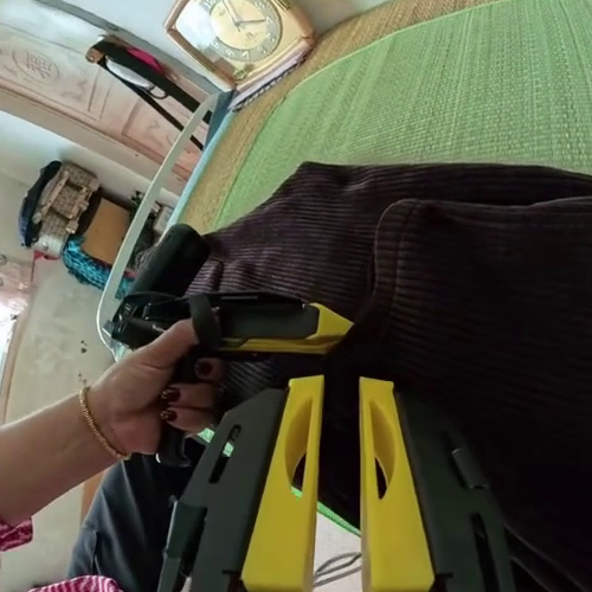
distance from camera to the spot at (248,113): 1.107 meters.
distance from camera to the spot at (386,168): 0.378 meters.
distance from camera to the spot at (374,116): 0.511 meters.
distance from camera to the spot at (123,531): 0.414 meters.
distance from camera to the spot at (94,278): 2.888 meters.
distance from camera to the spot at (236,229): 0.602 meters.
